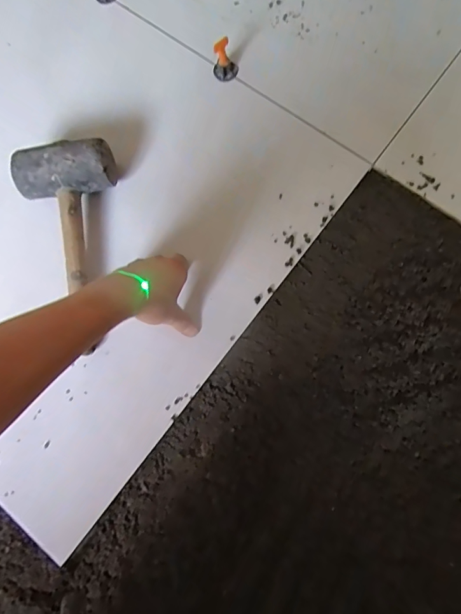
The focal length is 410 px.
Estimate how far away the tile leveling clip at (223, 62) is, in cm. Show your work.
Opposite edges: (216, 42), (230, 81)
Real span: about 5.7 cm
Span in pixels = sqrt((230 - 216)^2 + (81 - 42)^2) = 41 px
Depth = focal length * real span / span in pixels = 410 * 5.7 / 41 = 57.0 cm
